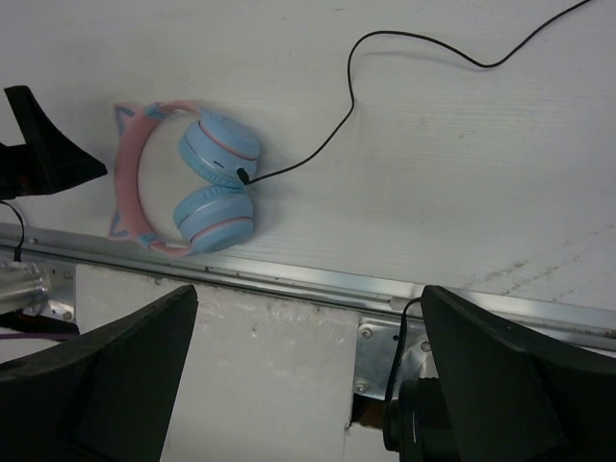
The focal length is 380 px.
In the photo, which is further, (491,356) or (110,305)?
(110,305)

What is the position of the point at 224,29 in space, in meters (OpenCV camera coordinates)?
(-0.100, -0.233, 0.428)

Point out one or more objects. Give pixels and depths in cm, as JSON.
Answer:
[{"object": "headphones", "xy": [217, 217], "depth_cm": 38.1}]

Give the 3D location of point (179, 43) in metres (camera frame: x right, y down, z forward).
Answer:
(-0.160, -0.227, 0.449)

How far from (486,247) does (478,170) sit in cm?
7.4

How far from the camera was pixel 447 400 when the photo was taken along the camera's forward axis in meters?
0.12

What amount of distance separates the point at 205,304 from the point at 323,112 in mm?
267

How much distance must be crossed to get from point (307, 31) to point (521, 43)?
8.14 inches

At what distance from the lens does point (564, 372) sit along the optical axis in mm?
66

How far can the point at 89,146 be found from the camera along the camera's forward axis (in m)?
0.51

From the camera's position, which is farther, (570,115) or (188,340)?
(570,115)

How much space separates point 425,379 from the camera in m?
0.29

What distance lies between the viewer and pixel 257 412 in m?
0.46

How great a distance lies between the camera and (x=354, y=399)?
41.2 centimetres

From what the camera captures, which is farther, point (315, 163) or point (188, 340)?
point (315, 163)

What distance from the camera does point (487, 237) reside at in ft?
1.18

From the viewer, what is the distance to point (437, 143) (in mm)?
367

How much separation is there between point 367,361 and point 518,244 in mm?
184
